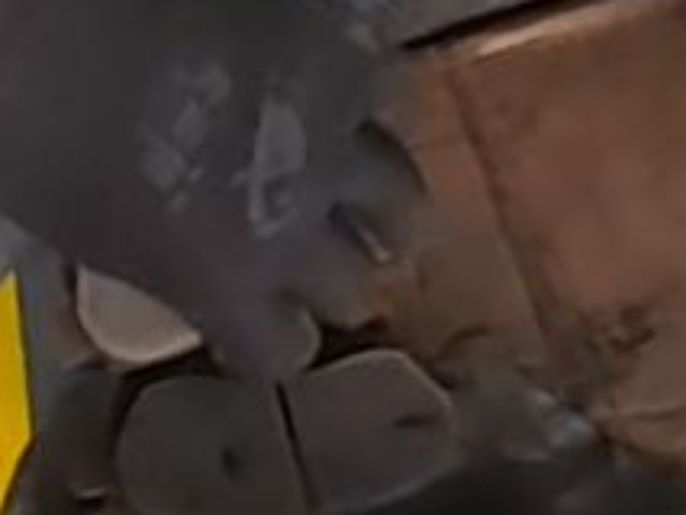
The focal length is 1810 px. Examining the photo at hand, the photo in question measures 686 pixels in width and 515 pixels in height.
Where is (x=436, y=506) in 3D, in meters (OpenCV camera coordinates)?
(0.028, 0.076, 0.549)

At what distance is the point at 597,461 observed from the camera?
1.816 feet

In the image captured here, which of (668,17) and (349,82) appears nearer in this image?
(349,82)

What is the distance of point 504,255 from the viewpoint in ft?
1.899

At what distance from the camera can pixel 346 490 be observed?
51.9 centimetres

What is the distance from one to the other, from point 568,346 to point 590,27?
0.112 metres

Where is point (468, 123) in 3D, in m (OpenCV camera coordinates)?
(0.041, -0.044, 0.590)

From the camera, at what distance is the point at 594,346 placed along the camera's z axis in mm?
573

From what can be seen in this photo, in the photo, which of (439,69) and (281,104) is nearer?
(281,104)

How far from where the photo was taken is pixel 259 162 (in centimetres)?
43.7

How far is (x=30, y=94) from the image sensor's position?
414mm

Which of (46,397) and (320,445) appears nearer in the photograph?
(320,445)

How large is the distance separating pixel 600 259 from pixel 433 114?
72 millimetres

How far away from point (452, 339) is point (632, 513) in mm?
78

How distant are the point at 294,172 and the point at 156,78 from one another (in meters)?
0.043

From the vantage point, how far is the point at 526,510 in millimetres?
548

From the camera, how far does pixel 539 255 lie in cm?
58.1

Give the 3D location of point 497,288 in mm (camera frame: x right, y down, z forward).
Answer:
(49, 10, 575)

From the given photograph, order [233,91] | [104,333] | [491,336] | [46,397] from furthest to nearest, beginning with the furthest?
[46,397]
[491,336]
[104,333]
[233,91]

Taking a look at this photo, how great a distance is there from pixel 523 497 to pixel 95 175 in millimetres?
189

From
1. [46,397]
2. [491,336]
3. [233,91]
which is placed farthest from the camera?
[46,397]

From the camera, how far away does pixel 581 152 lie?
59.4 cm

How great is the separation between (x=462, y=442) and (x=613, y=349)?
6.0 centimetres
